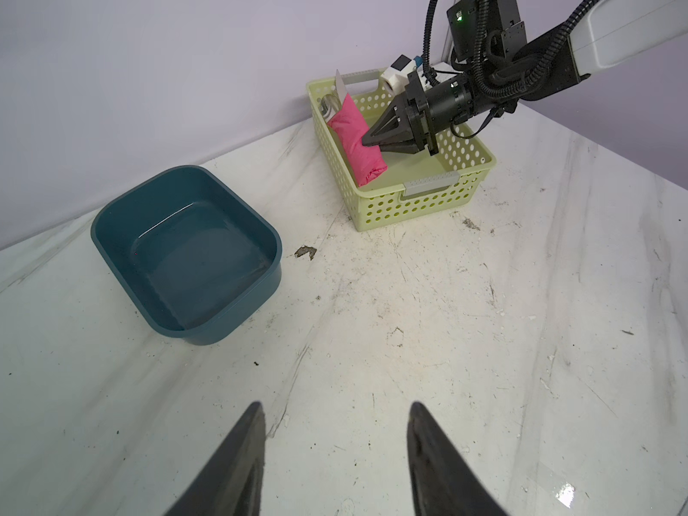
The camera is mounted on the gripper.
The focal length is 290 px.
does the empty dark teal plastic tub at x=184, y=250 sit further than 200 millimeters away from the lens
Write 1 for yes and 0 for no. 1
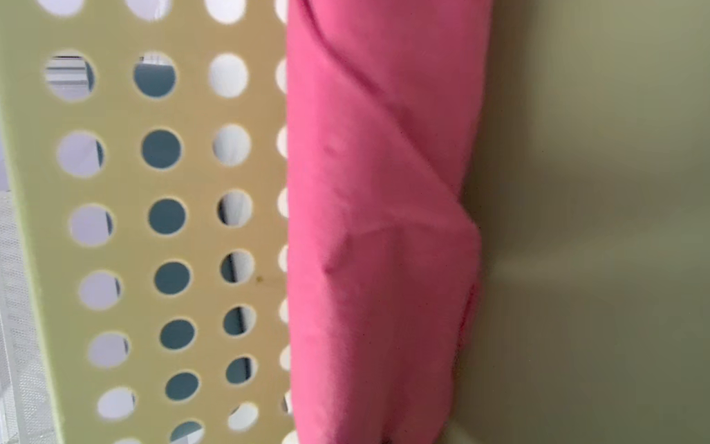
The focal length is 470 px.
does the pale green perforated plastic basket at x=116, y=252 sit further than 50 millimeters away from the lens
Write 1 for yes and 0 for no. 1
